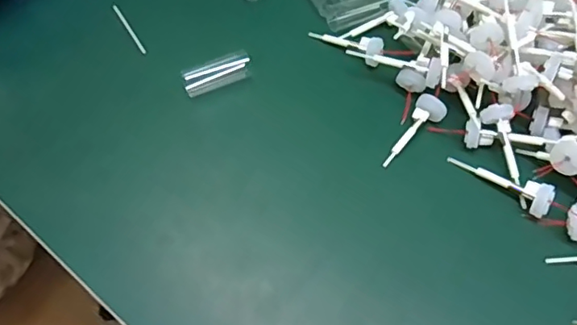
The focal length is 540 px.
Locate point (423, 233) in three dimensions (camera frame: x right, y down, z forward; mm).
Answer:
(83, 43, 333)

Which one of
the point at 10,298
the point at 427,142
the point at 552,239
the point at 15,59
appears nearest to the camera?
the point at 552,239

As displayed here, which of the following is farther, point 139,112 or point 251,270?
point 139,112

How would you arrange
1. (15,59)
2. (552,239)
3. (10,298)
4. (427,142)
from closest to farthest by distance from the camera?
(552,239) → (427,142) → (15,59) → (10,298)

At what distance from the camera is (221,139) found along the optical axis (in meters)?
0.381

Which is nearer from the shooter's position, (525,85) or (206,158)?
(525,85)

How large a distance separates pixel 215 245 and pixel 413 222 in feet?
0.407

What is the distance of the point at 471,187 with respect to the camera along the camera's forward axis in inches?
13.62

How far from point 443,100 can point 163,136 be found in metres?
0.197

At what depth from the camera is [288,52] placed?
0.416 metres

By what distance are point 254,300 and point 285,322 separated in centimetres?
2.2

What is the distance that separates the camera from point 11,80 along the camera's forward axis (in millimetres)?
398

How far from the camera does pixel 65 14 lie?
16.71 inches

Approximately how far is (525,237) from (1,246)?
95.0cm

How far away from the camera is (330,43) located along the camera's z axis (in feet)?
1.354

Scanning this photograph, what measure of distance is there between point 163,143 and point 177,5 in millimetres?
131

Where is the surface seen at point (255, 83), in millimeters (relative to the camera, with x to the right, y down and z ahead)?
(-25, -59, 402)

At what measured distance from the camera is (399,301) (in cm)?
31.0

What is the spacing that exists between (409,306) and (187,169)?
16.9cm

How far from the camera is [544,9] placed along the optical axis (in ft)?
1.181

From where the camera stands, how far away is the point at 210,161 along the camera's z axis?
37.2cm

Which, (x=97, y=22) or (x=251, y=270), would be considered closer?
(x=251, y=270)

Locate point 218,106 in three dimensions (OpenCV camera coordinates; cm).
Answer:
(-5.1, -4.1, 39.2)
